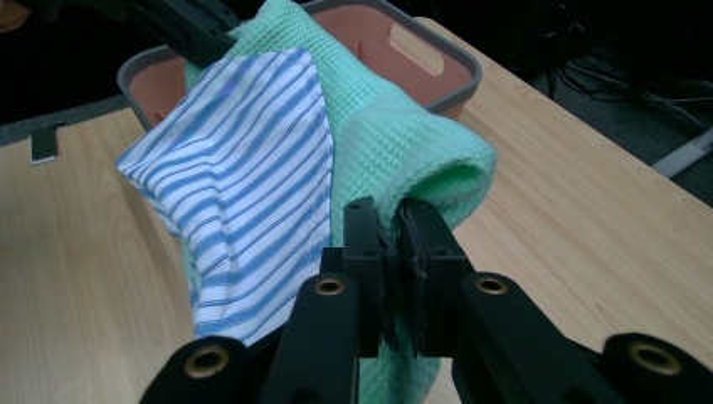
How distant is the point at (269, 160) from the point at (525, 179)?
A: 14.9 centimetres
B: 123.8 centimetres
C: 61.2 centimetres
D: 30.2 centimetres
D
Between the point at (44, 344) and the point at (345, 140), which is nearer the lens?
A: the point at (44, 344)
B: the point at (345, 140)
B
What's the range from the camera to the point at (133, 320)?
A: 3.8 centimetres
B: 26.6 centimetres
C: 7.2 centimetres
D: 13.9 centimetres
B
